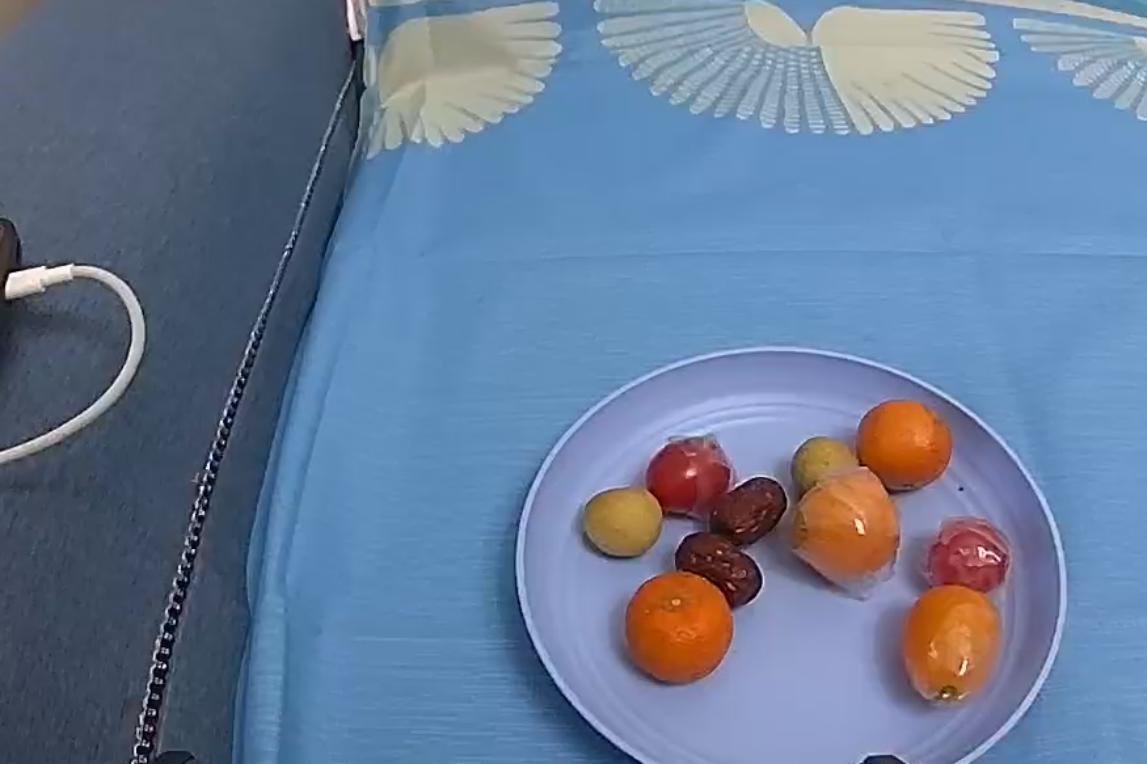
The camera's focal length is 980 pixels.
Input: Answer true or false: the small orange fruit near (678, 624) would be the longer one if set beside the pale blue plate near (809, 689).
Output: False
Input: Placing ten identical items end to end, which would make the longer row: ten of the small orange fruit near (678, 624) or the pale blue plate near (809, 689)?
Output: The pale blue plate
